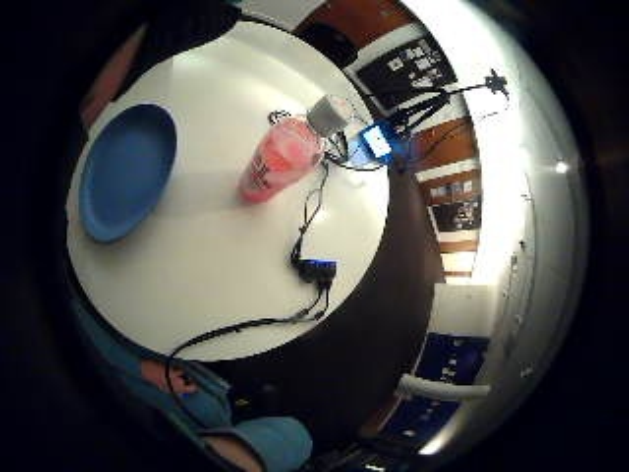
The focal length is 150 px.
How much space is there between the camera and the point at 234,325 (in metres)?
0.19

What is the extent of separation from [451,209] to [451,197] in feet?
0.57

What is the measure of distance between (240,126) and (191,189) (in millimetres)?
154

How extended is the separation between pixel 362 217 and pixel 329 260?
185 millimetres

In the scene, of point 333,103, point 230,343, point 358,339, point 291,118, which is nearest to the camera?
point 333,103

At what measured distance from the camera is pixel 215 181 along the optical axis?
205mm

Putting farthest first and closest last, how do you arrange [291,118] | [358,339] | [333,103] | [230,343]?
[358,339] → [230,343] → [291,118] → [333,103]

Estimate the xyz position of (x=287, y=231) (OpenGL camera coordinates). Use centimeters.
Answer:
(-6.1, -0.7, -28.5)

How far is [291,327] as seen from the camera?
0.866 feet

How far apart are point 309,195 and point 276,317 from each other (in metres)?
0.25

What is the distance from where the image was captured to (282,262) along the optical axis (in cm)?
27.2

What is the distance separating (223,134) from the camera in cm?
21.1

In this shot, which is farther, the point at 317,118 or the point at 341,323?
the point at 341,323

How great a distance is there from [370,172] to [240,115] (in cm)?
44.1

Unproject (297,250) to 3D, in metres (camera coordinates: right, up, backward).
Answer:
(-0.041, -0.045, -0.280)

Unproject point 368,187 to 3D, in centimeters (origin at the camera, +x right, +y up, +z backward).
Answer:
(16.8, 13.5, -48.3)

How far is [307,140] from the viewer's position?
0.373 feet

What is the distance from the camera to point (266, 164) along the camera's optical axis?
139 millimetres

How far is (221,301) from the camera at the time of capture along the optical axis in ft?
0.63

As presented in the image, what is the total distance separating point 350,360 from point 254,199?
873 millimetres

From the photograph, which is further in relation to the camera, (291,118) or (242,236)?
(242,236)

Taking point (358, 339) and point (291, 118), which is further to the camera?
point (358, 339)

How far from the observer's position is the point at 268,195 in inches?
8.16
